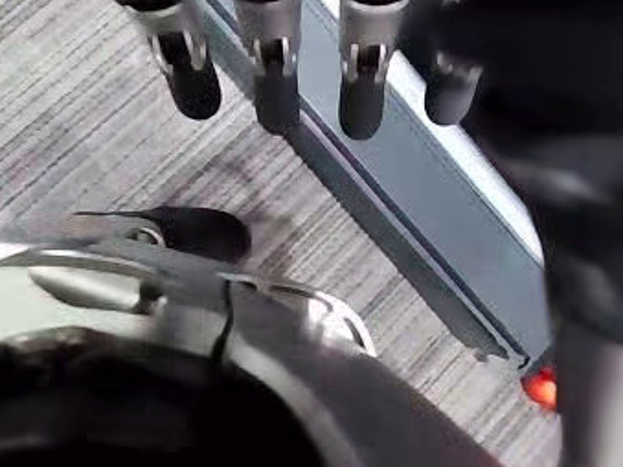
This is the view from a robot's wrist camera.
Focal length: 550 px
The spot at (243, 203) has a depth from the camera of 61.6 cm.
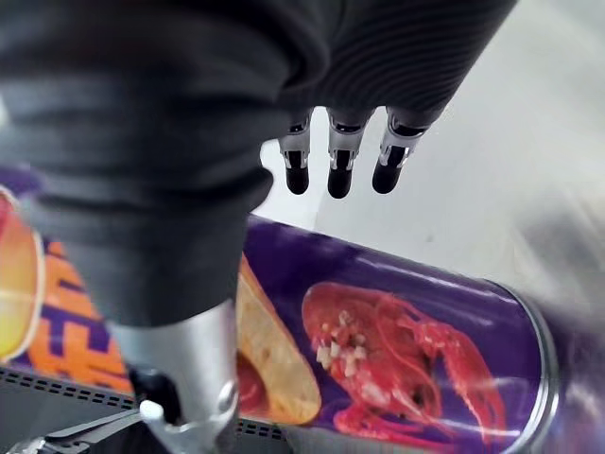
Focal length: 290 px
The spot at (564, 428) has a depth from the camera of 10.1 cm.
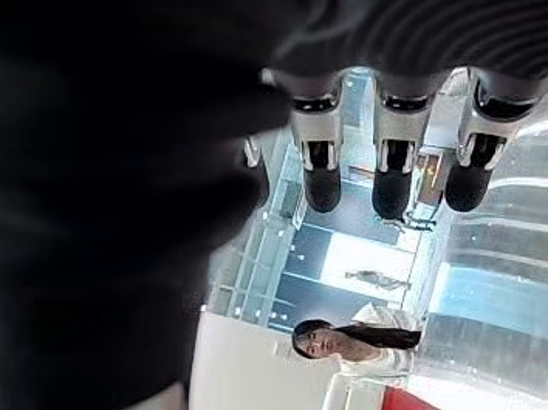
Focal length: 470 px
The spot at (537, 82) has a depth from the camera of 10.8 cm.
